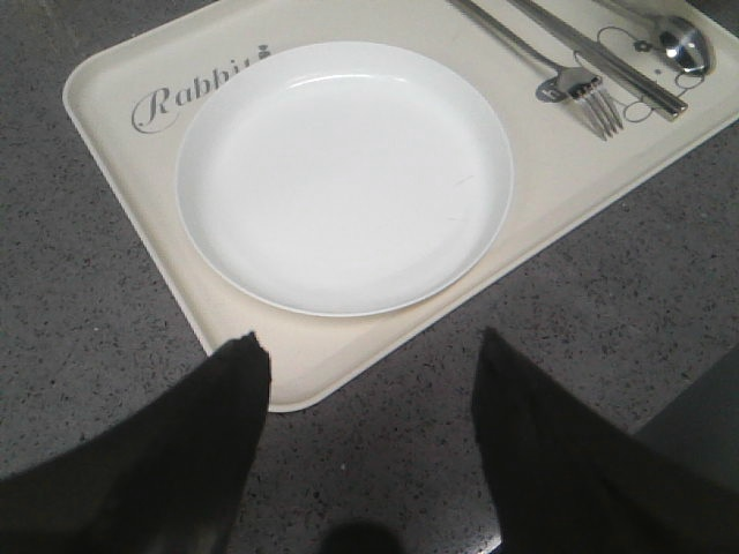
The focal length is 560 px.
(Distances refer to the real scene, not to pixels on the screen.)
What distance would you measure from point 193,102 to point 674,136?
0.961 feet

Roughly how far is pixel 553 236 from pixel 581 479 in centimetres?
24.5

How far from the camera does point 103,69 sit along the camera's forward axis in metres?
0.36

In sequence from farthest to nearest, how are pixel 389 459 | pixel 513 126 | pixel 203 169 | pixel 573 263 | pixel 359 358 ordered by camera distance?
pixel 513 126
pixel 203 169
pixel 573 263
pixel 359 358
pixel 389 459

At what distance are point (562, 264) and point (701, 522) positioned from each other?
248 millimetres

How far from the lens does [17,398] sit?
27.1cm

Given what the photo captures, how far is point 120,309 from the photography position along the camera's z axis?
292 mm

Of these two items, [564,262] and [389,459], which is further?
[564,262]

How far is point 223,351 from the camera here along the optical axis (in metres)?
0.11

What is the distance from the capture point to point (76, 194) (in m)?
0.33

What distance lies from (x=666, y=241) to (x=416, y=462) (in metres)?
0.18

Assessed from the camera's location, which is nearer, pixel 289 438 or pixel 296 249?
pixel 289 438

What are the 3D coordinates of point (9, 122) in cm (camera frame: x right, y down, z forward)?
(-22.4, -8.0, 35.4)

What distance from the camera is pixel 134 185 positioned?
0.33 meters

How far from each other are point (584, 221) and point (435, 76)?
12.8 centimetres

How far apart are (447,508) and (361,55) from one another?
26.5cm

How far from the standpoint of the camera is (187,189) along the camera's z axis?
308mm

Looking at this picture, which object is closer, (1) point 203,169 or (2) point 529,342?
(2) point 529,342

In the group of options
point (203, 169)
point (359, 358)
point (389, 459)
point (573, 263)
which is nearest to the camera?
point (389, 459)

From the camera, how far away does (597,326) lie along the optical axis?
283 millimetres

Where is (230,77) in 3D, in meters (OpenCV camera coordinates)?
(-0.090, -0.112, 0.367)

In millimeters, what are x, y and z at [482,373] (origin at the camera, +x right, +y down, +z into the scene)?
(22, 24, 112)

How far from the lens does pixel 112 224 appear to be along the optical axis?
1.041ft
